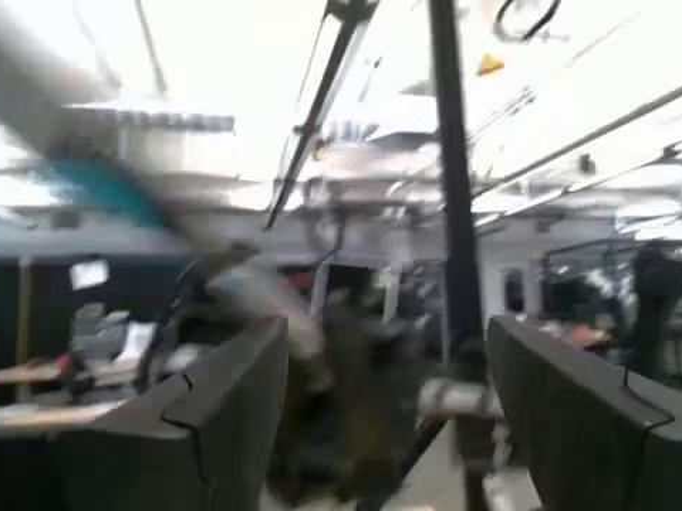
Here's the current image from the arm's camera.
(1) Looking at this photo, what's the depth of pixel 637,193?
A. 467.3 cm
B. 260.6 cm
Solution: A
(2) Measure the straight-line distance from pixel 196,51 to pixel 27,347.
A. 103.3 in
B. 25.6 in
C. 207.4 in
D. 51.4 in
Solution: A
